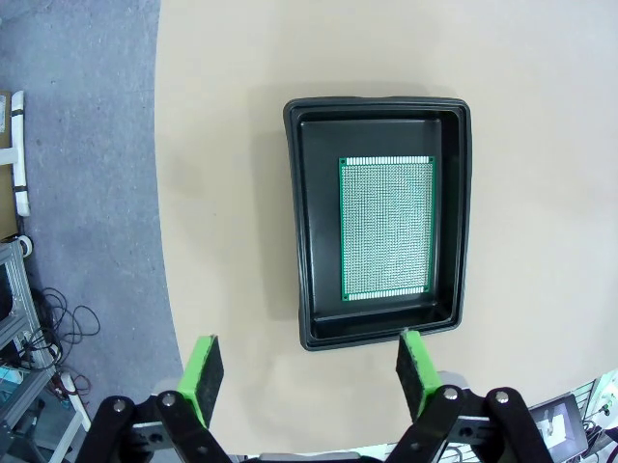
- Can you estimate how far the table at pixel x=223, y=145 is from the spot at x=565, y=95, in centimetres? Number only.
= 33
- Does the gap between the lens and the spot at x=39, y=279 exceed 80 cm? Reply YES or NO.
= YES
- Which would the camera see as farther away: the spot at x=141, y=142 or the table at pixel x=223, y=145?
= spot at x=141, y=142
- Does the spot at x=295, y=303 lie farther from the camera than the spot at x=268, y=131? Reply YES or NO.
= YES
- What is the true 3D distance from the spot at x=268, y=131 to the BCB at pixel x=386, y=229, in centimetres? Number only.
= 12
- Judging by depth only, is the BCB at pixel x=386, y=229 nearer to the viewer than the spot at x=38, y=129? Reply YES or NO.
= YES
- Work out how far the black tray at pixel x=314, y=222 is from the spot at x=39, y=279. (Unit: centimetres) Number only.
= 140
